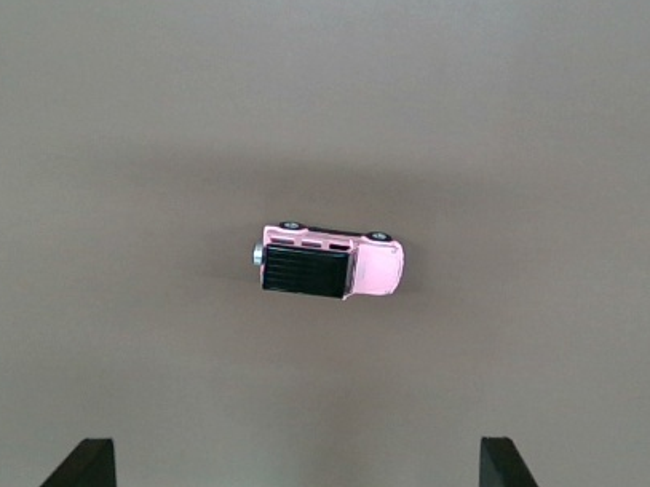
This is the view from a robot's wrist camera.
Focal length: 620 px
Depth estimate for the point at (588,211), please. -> Its depth is about 0.549m.
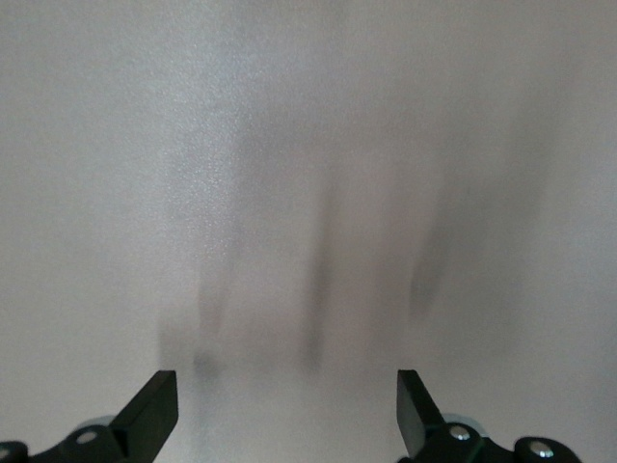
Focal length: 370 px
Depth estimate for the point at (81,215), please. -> Its depth is about 0.156m.
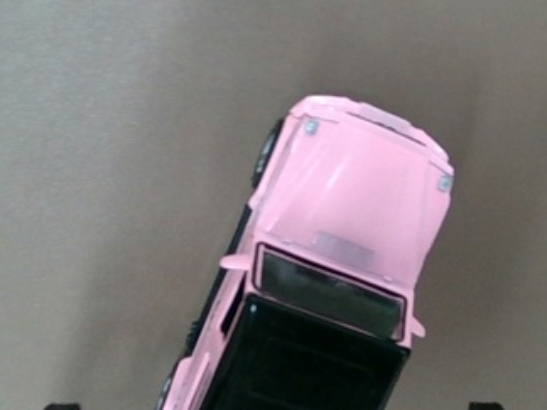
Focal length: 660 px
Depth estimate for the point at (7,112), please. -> Its depth is about 0.186m.
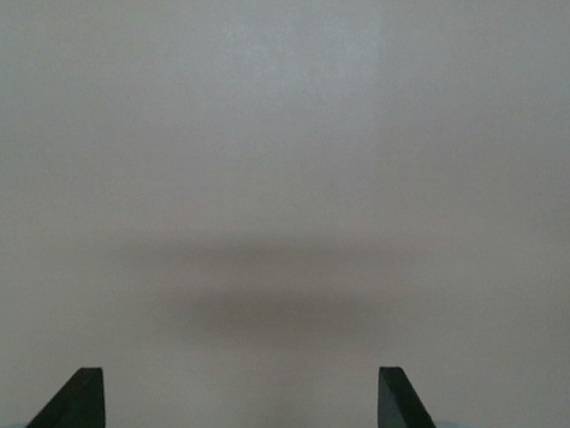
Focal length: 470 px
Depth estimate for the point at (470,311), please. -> Its depth is about 0.641m.
